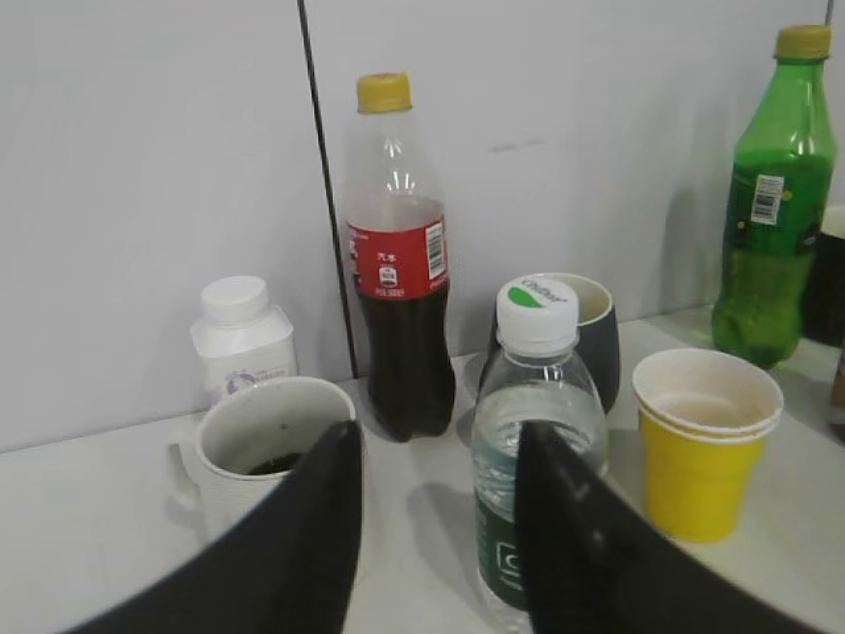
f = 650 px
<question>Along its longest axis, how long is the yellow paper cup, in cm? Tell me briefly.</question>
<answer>Looks like 9.9 centimetres.</answer>
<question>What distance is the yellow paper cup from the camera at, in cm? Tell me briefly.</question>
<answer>That's 36.5 centimetres.</answer>
